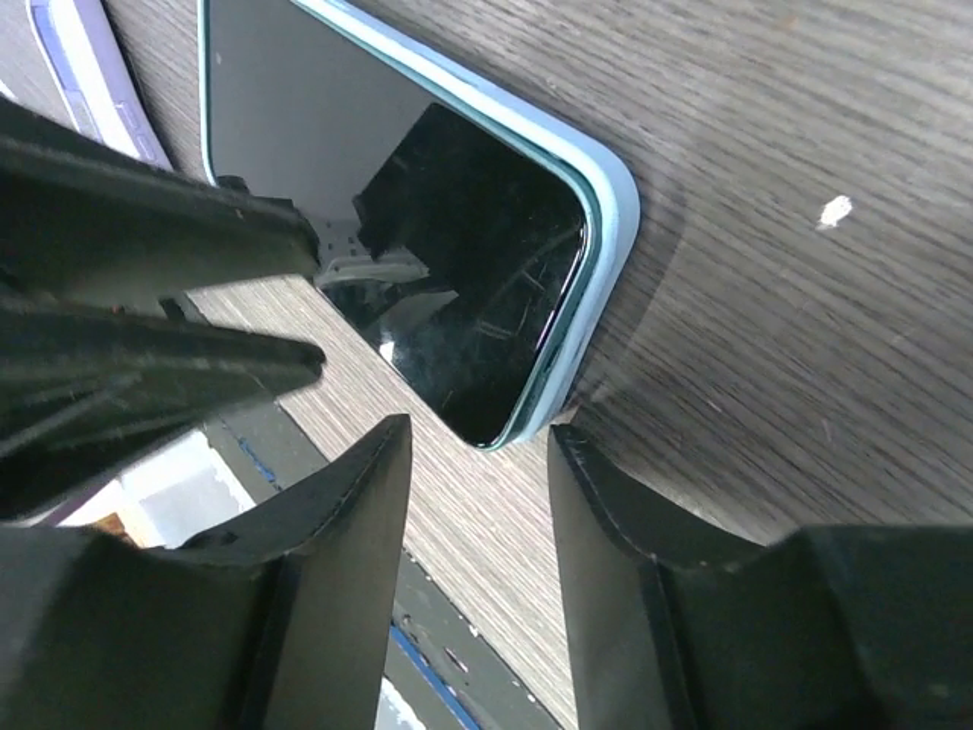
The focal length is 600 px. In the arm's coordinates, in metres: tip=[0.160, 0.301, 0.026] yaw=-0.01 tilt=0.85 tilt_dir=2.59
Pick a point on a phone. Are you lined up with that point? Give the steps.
Phone: at (475, 221)
Spot straight below the gripper: (477, 436)
Error right in the image ≈ 0.000 m
Error up in the image ≈ 0.054 m
Image right, in the arm's axes = (cos(yaw), sin(yaw)) = (cos(-0.01), sin(-0.01)) = (1.000, -0.010)
Image up, in the arm's axes = (-sin(yaw), cos(yaw)) = (0.010, 1.000)
Move = error right · image right + error up · image up = 0.000 · (1.000, -0.010) + 0.054 · (0.010, 1.000) = (0.001, 0.054) m
Target = tip + move = (0.160, 0.301) + (0.001, 0.054) = (0.161, 0.355) m
Length of the move = √(0.001² + 0.054²) = 0.054 m
Lined up (within 0.02 m)? 0.054 ≥ 0.02, so no
